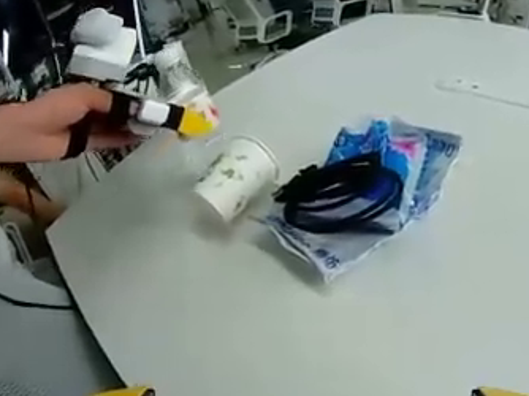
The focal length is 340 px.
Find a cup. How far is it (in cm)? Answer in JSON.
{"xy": [244, 167], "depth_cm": 32.3}
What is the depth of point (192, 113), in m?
0.333
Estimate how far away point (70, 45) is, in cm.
23.0
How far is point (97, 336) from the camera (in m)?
0.286
